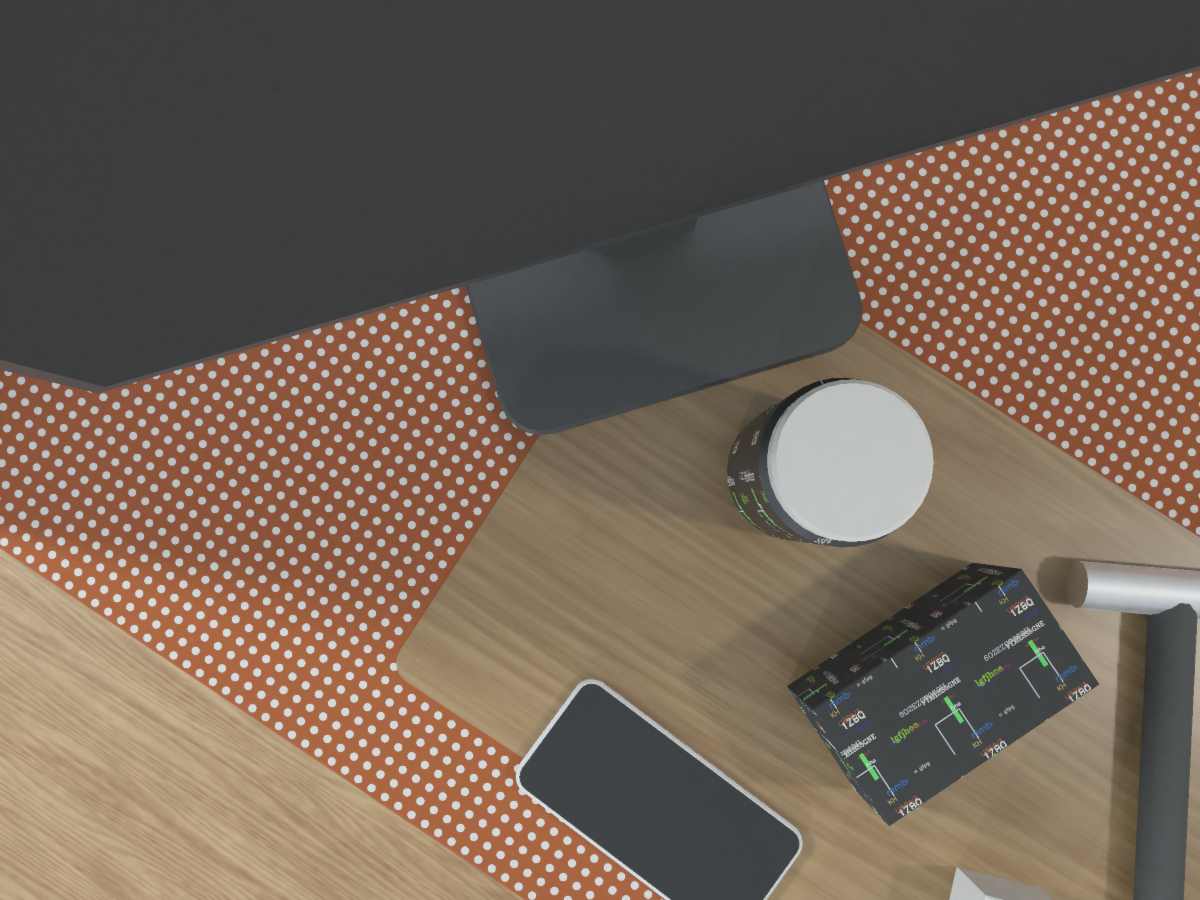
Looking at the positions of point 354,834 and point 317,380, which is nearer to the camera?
point 317,380

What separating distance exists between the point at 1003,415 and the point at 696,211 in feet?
0.756

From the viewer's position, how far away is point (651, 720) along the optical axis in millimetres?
611

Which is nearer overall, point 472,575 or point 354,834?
point 472,575

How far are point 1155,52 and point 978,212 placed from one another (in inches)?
5.76

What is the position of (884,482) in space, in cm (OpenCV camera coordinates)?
(12.8, 1.5, 47.9)

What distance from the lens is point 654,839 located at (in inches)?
23.84

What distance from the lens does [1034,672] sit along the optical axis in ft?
1.791

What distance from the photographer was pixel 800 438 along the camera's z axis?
480 millimetres

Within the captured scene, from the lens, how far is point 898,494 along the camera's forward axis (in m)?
0.478

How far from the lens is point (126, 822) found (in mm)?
1350

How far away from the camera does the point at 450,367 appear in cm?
63.1

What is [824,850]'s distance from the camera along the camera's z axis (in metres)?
0.613

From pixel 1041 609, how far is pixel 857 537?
0.455 ft

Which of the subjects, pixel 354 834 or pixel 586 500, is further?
pixel 354 834

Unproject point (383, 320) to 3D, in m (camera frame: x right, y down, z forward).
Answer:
(-0.128, -0.077, 0.632)

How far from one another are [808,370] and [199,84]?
0.426 metres
